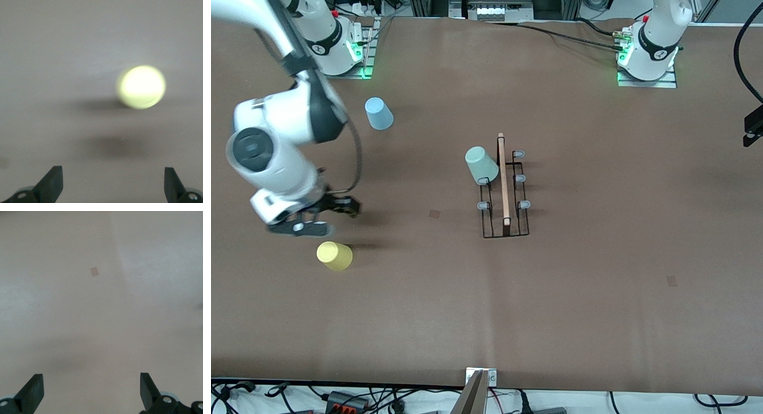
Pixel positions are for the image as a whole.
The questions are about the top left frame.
- Relative to the gripper, is the yellow cup near column 141, row 87 on the left? True or false?
- false
- Question for the scene: gripper goes 4 centimetres ahead in its facing direction — is the yellow cup near column 141, row 87 still beyond it? True or false?
- true
- Vertically, in the tool's frame, how far is it from the tool tip's line to the yellow cup near column 141, row 87? Answer in a sentence.
- The vertical component of the yellow cup near column 141, row 87's offset from the gripper axis, in the wrist image, is 7.9 centimetres up.
